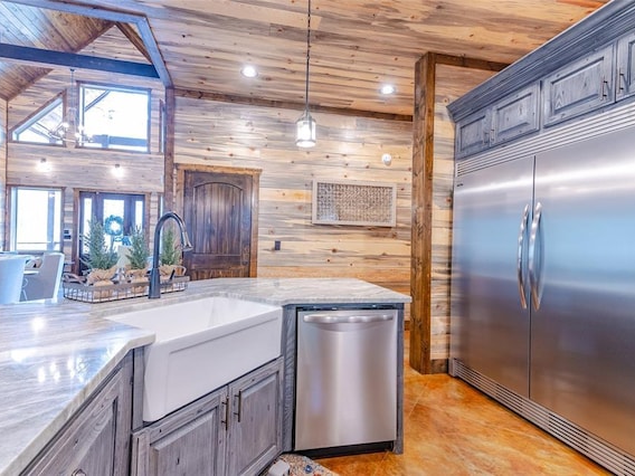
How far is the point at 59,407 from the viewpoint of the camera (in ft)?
2.12

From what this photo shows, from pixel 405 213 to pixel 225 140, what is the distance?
2.47m

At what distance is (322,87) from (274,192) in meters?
1.30

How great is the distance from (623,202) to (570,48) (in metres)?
1.02

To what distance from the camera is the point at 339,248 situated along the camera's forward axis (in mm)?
4465

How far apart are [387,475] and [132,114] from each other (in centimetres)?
914

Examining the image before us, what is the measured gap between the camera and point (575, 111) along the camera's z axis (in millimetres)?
2143

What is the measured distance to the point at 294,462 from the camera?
1.85 meters

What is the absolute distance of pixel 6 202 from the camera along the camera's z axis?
7478 mm

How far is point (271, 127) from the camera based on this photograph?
13.8 feet

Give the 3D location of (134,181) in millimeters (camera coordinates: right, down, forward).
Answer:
(-4305, -1328, 8089)

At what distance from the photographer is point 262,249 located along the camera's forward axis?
4.21 metres

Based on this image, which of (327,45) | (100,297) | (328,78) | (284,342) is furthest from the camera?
(328,78)

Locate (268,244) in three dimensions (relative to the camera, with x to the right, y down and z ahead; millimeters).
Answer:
(-594, 74, 4228)

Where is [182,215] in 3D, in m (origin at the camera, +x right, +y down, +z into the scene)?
(-1.52, -0.26, 3.90)

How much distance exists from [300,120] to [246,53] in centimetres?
148

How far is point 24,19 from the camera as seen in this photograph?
5.31 m

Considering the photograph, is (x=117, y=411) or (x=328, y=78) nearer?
(x=117, y=411)

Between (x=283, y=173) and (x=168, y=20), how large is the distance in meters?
1.93

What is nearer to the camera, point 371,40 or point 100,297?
point 100,297

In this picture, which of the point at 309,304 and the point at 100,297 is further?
the point at 309,304

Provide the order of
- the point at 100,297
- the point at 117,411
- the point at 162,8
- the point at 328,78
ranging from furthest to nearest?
the point at 328,78, the point at 162,8, the point at 100,297, the point at 117,411

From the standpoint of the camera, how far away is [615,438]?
1.83 metres
